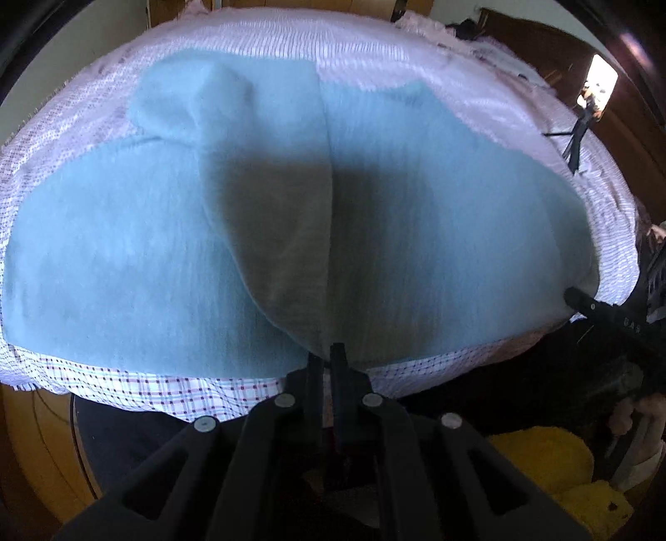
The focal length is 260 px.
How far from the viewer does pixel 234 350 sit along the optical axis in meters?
0.119

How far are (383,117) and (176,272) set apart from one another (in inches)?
7.57

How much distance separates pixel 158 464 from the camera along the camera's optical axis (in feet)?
0.144

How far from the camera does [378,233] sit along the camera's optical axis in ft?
0.475

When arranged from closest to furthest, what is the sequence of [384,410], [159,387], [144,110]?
[384,410]
[159,387]
[144,110]

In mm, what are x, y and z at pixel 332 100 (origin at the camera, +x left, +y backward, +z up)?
(-8, -174, 153)

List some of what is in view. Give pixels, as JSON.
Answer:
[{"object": "small black tripod", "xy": [576, 141]}]

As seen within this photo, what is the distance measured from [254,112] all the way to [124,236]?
0.421 ft

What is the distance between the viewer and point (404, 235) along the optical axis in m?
0.146

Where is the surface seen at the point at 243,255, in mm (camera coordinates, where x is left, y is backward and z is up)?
(41, -126, 14)

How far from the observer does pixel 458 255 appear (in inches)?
5.78

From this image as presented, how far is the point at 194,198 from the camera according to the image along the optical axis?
13.4cm

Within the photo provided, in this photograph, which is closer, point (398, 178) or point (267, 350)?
point (267, 350)

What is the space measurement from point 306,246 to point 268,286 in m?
0.030

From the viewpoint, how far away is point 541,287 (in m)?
0.150

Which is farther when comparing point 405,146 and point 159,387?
point 405,146

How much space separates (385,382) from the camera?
0.132m

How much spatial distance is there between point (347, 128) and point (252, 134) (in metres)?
0.071
